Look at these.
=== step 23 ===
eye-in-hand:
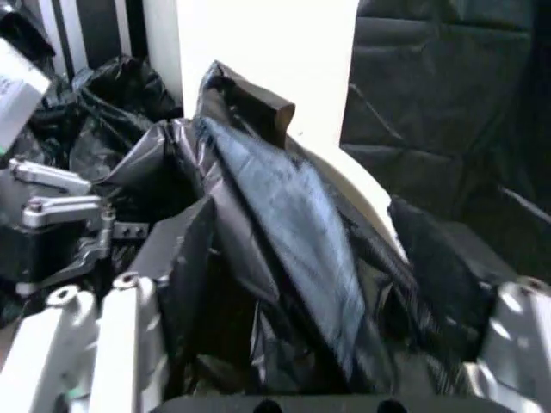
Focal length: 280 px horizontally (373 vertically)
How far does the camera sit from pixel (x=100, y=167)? 0.639 m
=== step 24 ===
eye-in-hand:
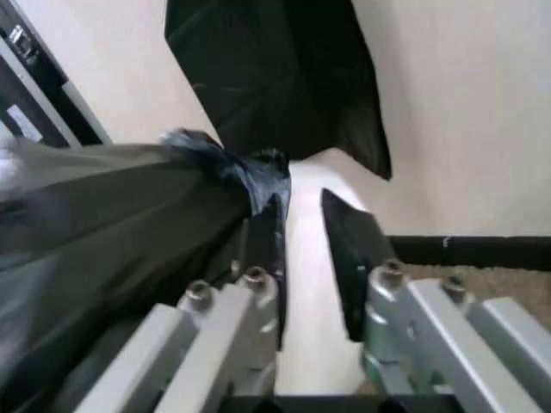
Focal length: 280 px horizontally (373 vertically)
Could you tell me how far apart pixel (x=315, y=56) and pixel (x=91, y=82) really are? 0.573 m
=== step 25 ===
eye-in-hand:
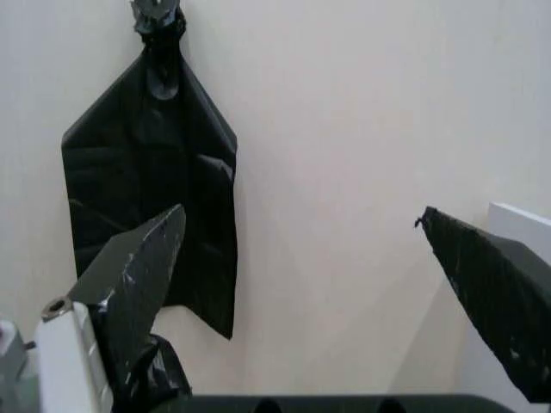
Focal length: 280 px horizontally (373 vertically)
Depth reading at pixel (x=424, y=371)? 0.575 m
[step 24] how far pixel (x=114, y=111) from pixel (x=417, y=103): 0.663 m
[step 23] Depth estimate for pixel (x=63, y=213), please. 0.162 m
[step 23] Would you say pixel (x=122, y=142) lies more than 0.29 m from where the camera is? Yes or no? yes
